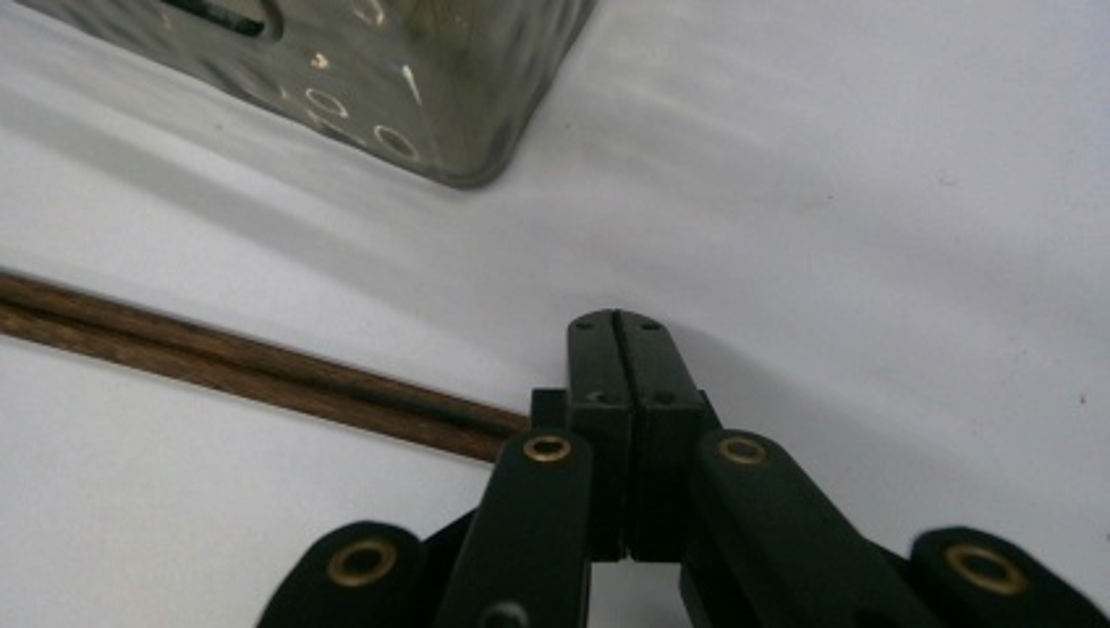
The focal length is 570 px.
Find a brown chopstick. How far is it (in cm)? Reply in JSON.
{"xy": [56, 317], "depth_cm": 11.9}
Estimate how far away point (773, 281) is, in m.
0.119
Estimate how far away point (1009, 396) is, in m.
0.111
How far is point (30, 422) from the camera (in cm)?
11.1
